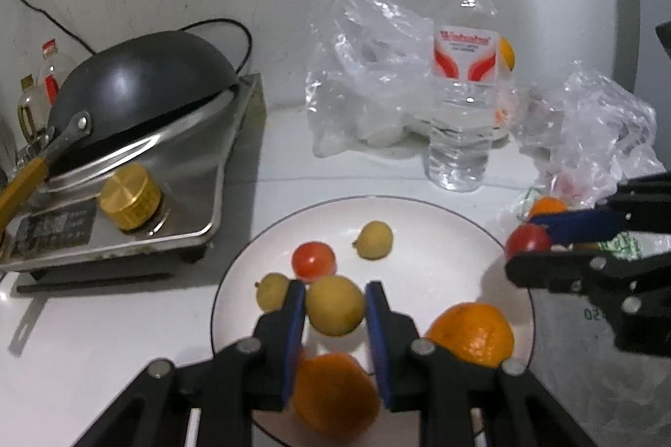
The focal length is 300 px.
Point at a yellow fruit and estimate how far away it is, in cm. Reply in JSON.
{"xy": [336, 304], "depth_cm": 11.2}
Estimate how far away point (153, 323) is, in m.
0.175
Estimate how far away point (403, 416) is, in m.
0.114
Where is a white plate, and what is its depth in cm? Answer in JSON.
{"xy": [432, 233], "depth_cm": 19.9}
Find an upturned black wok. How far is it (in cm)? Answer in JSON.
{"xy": [140, 81], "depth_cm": 24.1}
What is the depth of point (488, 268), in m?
0.165
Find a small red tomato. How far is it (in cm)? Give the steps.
Pixel: (314, 260)
Opposite edges: (292, 268), (334, 252)
Span in the image = sqrt((334 - 292)**2 + (268 - 252)**2) = 45 px
Actual span ~ 2.8 cm
Depth = focal length * actual span / span in the image = 300 * 2.8 / 45 = 18.7 cm
